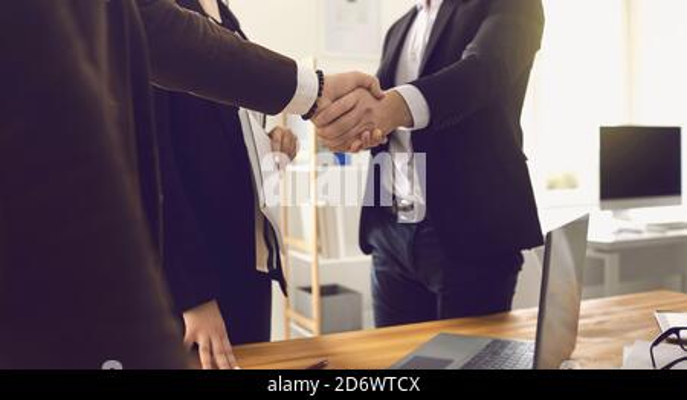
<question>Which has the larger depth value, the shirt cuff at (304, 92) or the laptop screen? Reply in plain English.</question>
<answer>The shirt cuff is further away.</answer>
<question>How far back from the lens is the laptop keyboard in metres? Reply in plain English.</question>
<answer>1.83 metres or so.</answer>
